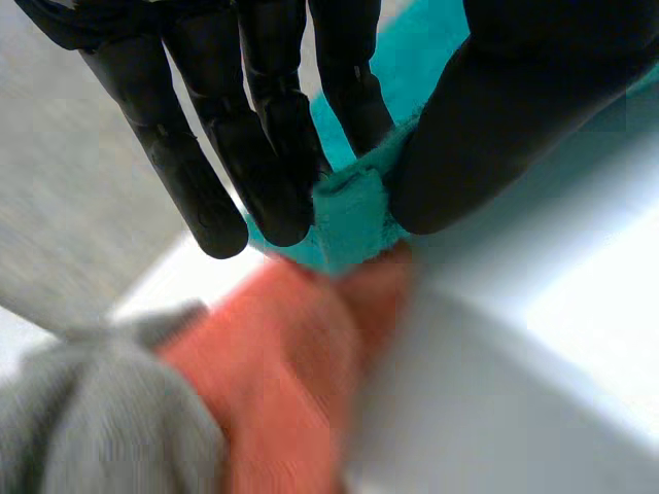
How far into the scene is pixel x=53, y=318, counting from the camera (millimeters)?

The camera is 553 millimeters from pixel x=53, y=318.

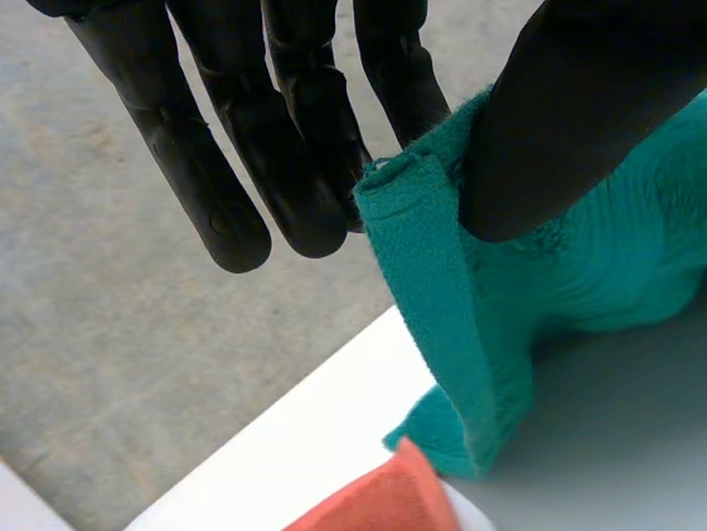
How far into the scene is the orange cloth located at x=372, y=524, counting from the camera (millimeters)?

The camera is 335 millimeters from the orange cloth located at x=372, y=524.

